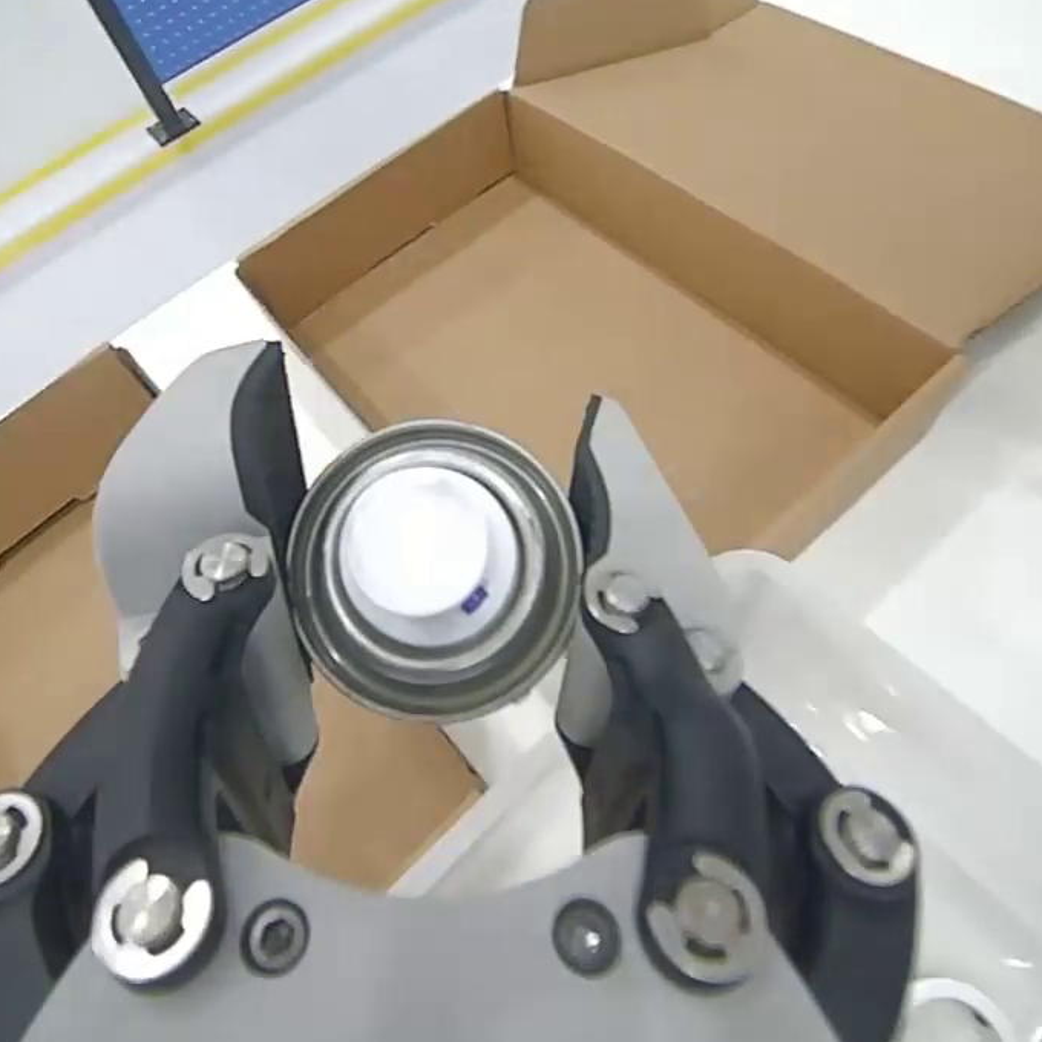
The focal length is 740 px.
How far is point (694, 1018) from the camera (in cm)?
5.4
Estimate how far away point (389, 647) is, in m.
0.11
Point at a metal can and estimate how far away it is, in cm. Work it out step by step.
Pixel: (437, 557)
Opposite edges: (415, 717), (452, 422)
Size in the image = √((452 - 415)² + (717 - 422)²) = 297 px
Physical size ≈ 4.5 cm
Distance = focal length · physical size / size in the image = 740 · 4.5 / 297 = 11.2 cm
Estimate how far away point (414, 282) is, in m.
0.48
